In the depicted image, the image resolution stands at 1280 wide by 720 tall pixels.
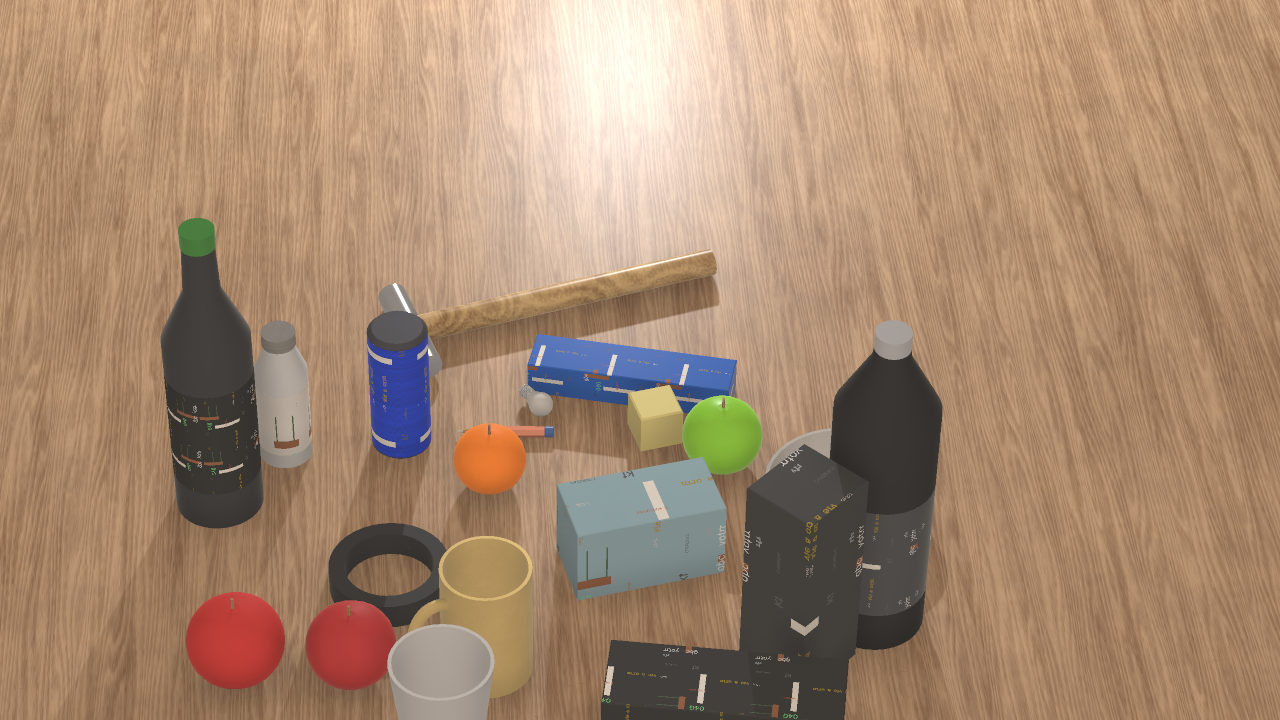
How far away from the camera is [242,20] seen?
3537 mm

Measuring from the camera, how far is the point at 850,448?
2.719 meters

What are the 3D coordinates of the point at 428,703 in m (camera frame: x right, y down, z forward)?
(-0.165, 0.268, 2.648)

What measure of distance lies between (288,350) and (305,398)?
2.28 inches

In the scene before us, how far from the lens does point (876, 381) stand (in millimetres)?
2692

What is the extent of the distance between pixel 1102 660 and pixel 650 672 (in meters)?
0.398

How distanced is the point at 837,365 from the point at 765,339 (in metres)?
0.075

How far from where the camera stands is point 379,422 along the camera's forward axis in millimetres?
2998

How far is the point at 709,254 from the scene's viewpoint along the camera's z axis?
10.533ft

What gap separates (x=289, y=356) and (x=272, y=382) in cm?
2.8

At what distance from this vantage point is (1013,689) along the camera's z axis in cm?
281.7

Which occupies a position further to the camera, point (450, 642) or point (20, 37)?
point (20, 37)

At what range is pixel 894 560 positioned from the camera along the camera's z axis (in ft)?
9.135

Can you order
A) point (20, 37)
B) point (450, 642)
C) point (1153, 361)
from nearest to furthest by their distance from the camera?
point (450, 642) < point (1153, 361) < point (20, 37)

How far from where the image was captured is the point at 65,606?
2875mm

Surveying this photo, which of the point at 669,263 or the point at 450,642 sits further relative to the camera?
the point at 669,263

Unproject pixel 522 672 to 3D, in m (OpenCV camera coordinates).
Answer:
(-0.097, 0.258, 2.801)

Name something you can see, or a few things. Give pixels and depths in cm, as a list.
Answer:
- box [803, 558]: 270.4 cm
- bulb [537, 400]: 305.5 cm
